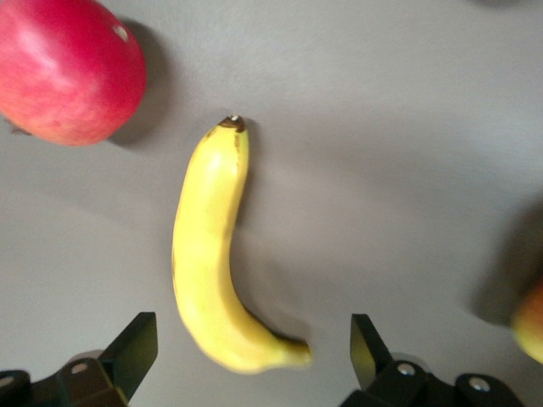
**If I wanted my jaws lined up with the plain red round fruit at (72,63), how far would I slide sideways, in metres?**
left 0.084 m

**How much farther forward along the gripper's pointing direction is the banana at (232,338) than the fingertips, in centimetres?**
approx. 6.4 cm

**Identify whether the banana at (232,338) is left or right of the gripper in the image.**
left

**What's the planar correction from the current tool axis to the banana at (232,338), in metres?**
left 0.019 m, down 0.036 m

